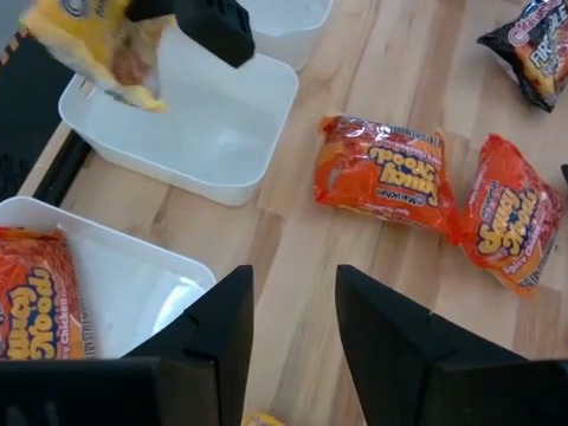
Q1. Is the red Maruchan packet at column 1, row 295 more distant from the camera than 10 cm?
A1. Yes

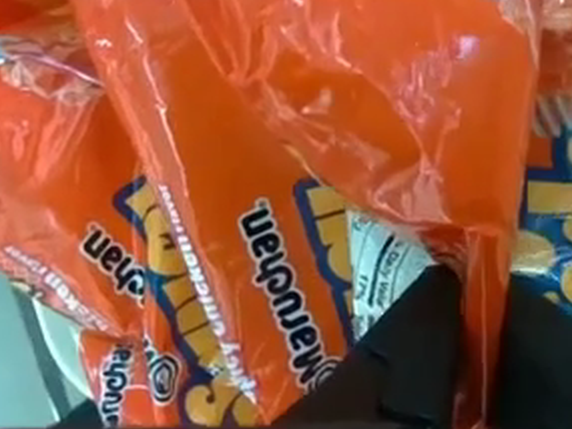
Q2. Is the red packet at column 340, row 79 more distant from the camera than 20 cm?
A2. No

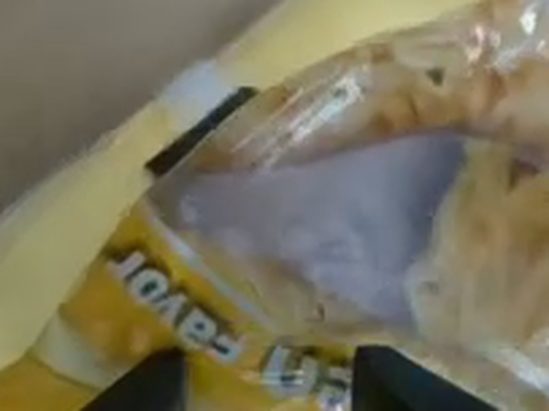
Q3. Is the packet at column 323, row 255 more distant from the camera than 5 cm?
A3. Yes

